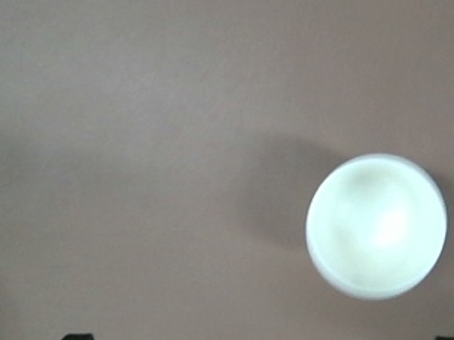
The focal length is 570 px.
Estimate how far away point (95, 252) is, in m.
0.404
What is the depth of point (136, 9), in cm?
40.3
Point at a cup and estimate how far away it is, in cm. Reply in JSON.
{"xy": [376, 227], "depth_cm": 35.4}
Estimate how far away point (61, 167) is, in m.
0.405
